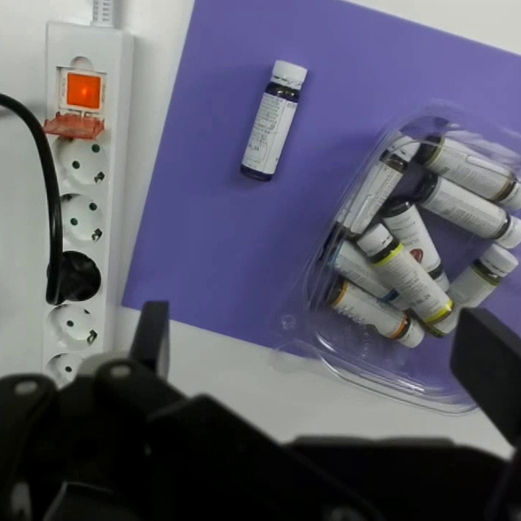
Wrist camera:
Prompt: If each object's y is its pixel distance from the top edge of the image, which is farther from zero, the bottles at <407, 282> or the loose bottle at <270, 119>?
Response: the bottles

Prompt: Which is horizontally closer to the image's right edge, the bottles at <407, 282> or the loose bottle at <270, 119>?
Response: the bottles

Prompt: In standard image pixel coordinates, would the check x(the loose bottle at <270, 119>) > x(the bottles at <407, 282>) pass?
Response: no

